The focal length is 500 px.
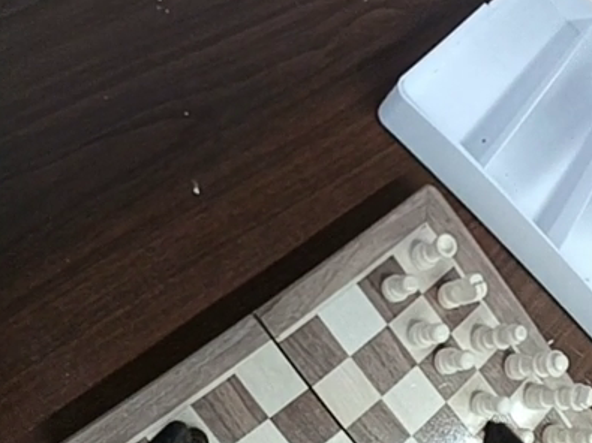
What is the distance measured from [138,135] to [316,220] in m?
0.13

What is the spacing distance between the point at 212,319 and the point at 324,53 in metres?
0.21

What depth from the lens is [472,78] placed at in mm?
379

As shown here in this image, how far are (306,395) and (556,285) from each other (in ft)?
0.66

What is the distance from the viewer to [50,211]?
0.29 m

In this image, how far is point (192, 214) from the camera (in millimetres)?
306

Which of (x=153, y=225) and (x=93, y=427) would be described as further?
(x=153, y=225)

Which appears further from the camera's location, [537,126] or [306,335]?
[537,126]

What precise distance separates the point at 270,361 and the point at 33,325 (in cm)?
14.1

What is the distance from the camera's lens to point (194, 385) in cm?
25.5

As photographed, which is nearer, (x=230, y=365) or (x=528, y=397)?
(x=230, y=365)

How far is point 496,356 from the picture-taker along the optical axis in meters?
0.30

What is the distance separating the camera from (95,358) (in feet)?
0.89

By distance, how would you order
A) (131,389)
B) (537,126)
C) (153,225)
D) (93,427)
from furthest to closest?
(537,126)
(153,225)
(131,389)
(93,427)

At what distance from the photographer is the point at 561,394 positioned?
262mm

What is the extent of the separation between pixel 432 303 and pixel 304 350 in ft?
0.28

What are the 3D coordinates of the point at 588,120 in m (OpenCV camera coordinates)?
(0.267, -0.090, 0.401)

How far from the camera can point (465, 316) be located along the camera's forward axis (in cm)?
29.9

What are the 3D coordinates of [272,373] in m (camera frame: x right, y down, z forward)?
(-0.014, 0.082, 0.265)

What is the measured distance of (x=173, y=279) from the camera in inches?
11.54

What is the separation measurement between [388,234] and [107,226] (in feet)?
0.56

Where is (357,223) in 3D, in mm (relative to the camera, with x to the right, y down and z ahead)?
(40, 2, 328)

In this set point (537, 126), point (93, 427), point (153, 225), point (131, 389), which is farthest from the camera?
point (537, 126)
